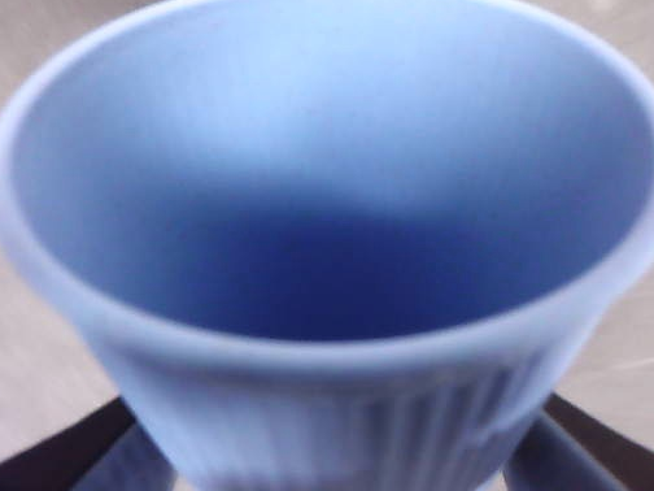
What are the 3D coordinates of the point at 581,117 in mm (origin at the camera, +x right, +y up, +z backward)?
(41, 21, -94)

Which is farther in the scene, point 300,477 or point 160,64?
point 160,64

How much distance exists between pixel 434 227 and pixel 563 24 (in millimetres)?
49

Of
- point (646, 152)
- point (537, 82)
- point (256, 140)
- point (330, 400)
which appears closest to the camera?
point (330, 400)

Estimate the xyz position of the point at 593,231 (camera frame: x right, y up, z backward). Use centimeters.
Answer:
(4.1, 0.2, -8.9)

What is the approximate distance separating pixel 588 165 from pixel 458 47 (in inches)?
1.29

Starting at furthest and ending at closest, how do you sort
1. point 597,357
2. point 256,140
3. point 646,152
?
point 597,357 → point 256,140 → point 646,152

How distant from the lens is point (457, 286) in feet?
0.43

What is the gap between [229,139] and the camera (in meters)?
0.12

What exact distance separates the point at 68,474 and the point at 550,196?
91 mm

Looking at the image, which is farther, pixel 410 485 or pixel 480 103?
pixel 480 103

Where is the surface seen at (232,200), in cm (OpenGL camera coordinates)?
(-2.0, 1.0, -12.5)

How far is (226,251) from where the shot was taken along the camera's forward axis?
0.13 meters

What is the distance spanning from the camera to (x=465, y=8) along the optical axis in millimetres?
104

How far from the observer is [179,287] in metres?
0.12

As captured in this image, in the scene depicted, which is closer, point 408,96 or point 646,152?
point 646,152

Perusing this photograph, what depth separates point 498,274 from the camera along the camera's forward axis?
0.12 metres

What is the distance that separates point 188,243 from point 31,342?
11.4cm

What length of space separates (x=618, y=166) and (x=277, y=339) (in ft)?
0.33

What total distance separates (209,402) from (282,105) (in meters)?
0.07

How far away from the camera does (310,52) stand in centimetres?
11.4

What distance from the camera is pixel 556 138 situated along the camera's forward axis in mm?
100

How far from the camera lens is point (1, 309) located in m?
0.20
